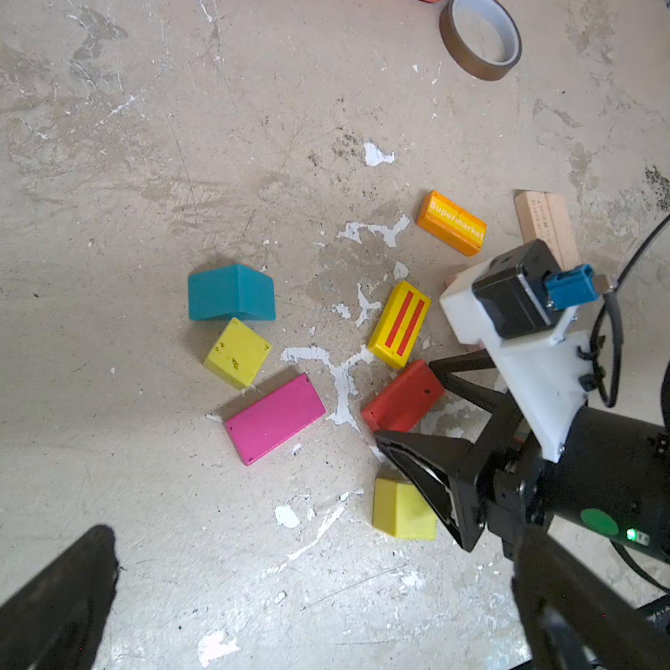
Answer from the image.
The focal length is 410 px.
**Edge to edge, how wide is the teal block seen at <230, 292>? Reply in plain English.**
The teal block seen at <230, 292>: about 31 millimetres.

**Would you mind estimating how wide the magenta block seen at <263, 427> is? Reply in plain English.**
Roughly 29 millimetres.

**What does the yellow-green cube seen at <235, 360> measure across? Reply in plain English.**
Approximately 30 millimetres.

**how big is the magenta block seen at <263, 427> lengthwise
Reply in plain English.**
I'd guess 60 millimetres.

